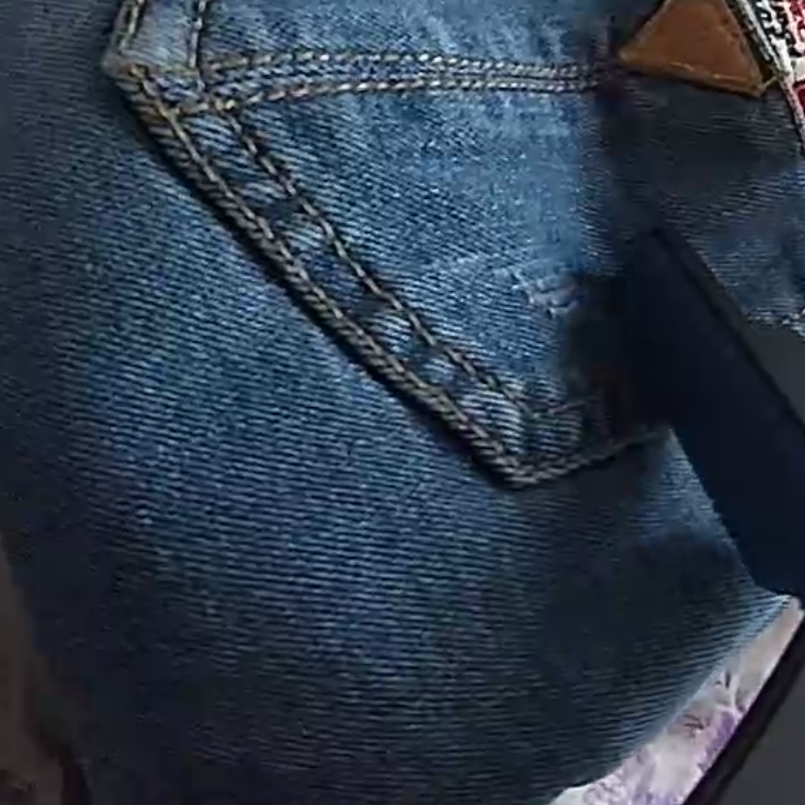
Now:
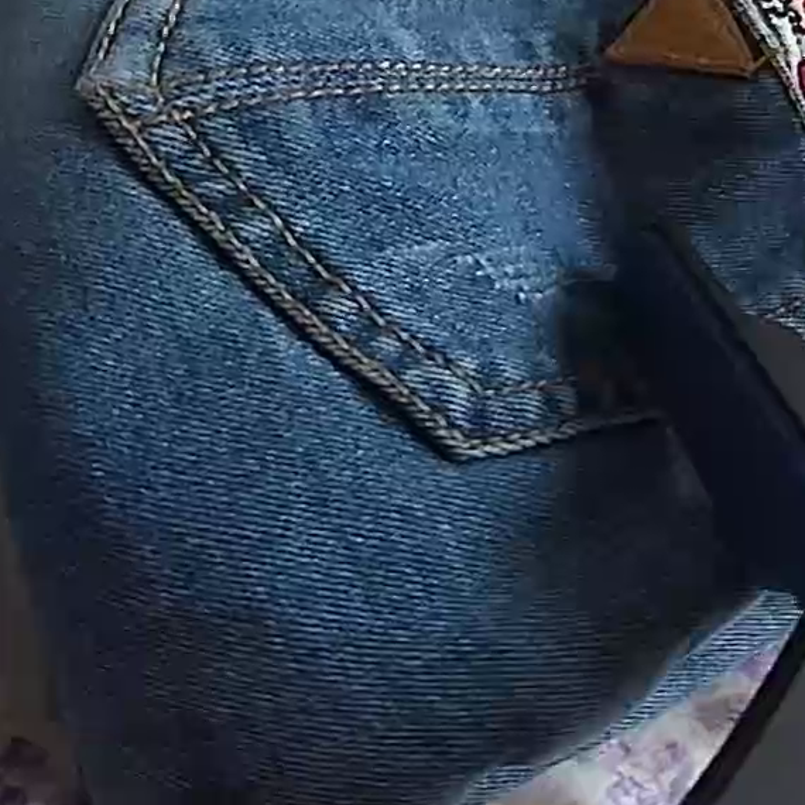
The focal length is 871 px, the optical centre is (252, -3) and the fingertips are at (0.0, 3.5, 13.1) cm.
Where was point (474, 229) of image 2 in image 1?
[509, 240]
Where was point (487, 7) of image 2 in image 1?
out of view
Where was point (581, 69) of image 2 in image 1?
[591, 71]
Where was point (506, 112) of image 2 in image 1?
[531, 113]
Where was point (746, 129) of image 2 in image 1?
[753, 148]
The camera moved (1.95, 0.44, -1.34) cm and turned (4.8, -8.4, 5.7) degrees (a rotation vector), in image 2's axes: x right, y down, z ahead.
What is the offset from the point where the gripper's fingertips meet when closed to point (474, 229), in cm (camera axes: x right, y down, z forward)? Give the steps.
In image 1: (509, 240)
Lens distortion: noticeable, but triangulation still works here
Without the rotation = (509, 240) rotated by (-4.8, 8.4, -5.7) degrees = (694, 302)
Shift in x = 694 - 474 = 220 px
Pixels from centre = 694 - 252 = 442 px
Depth = (focal length * move right - pixels from centre * move ahead) / shift = (871 * 1.95 - 442 * (-1.34)) / 220 = (1698.45 - (-592.28)) / 220 = 2290.73 / 220 = 10.4 cm
Right of the camera ≈ 2.8 cm
Down from the camera ≈ 2.9 cm
From the fingertips = (right, down, depth) - fingertips = (2.8, 2.9, 10.4) - (0.0, 3.5, 13.1) = (2.8, -0.6, -2.7) cm
Between the fingers? maybe
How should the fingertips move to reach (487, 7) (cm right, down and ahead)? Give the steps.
In image 1: out of view, so can't triangulate
Depth by eye ≈ 12.2 cm
Right of the camera = (x - centre x) * depth / focal length = (487 - 252) * 12.2 / 871 = 3.3 cm
Down from the camera = (y - centre y) * depth / focal length = (7 - (-3)) * 12.2 / 871 = 0.1 cm
From the fingertips = (right, down, depth) - fingertips = (3.3, 0.1, 12.2) - (0.0, 3.5, 13.1) = (3.3, -3.4, -0.9) cm
Between the fingers? no
